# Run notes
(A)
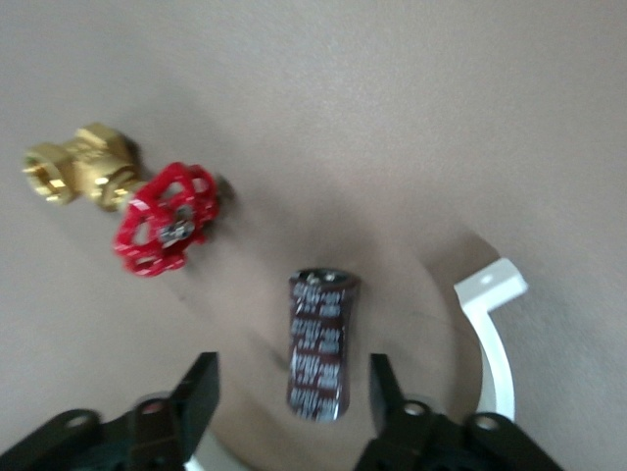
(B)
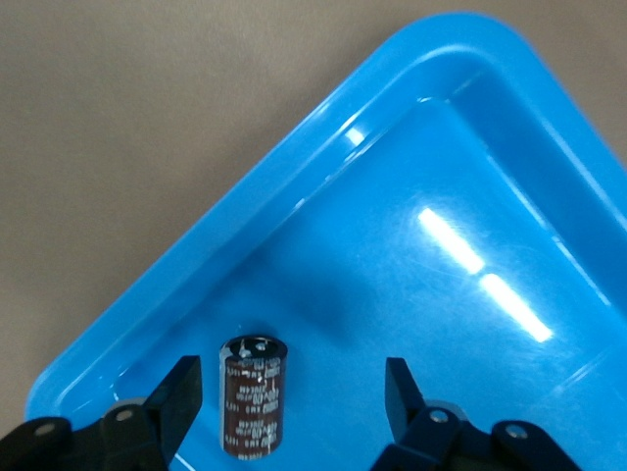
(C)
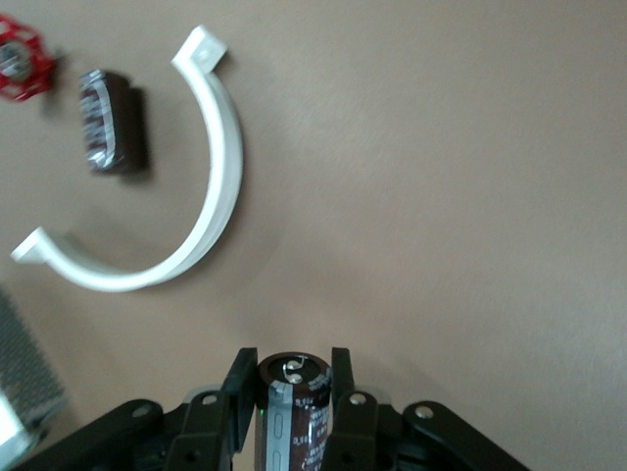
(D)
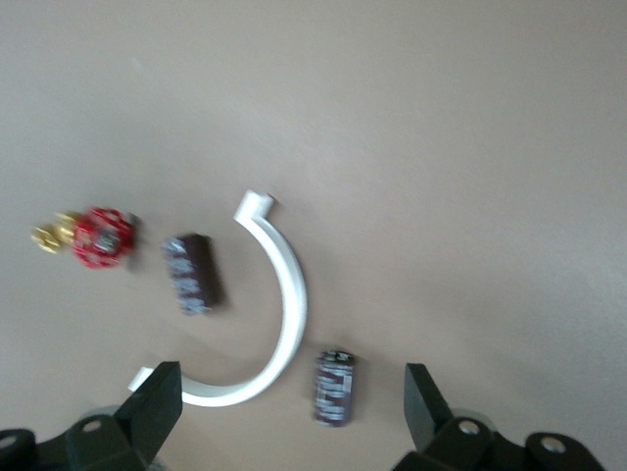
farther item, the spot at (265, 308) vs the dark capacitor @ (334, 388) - the spot at (265, 308)
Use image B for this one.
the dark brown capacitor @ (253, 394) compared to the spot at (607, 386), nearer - the dark brown capacitor @ (253, 394)
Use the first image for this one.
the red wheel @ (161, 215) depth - 141 millimetres
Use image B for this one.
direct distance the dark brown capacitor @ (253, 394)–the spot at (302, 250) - 64 millimetres
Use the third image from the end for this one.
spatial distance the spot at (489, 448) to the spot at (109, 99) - 194 millimetres
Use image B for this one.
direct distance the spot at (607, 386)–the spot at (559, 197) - 100 millimetres
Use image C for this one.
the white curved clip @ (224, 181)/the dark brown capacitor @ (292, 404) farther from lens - the white curved clip
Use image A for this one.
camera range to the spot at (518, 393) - 176 millimetres
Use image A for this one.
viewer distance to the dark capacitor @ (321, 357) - 158 millimetres
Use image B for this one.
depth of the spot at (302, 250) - 171 millimetres
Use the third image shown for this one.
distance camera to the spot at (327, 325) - 230 millimetres
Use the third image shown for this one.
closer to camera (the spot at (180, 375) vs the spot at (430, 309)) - the spot at (430, 309)
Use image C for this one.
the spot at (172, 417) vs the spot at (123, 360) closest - the spot at (172, 417)
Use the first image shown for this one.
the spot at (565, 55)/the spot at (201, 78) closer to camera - the spot at (565, 55)
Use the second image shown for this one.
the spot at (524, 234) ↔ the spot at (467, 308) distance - 42 millimetres
